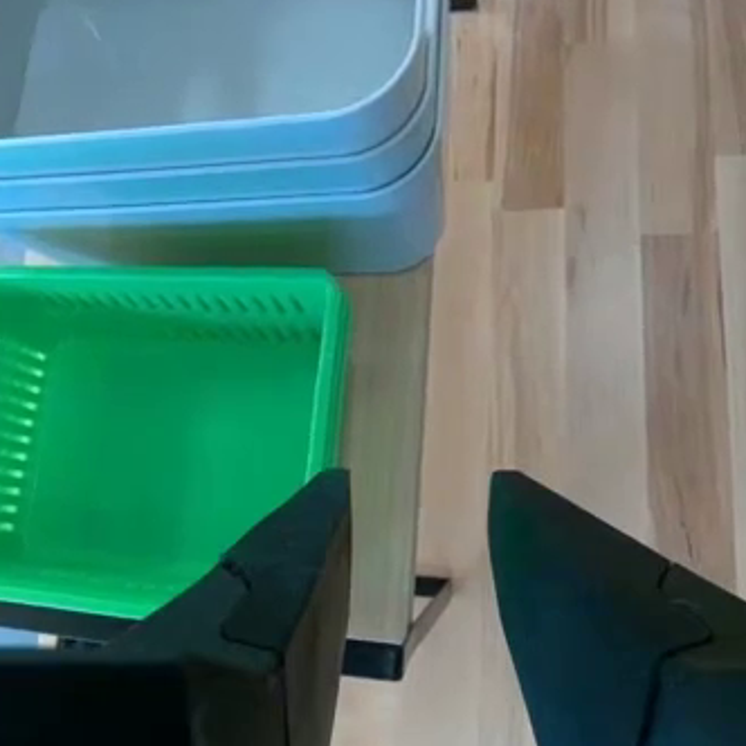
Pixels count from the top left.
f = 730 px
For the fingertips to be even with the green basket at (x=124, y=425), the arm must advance 18.9cm.
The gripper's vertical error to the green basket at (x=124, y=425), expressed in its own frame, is 6.9cm down.
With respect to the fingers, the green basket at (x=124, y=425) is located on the left.
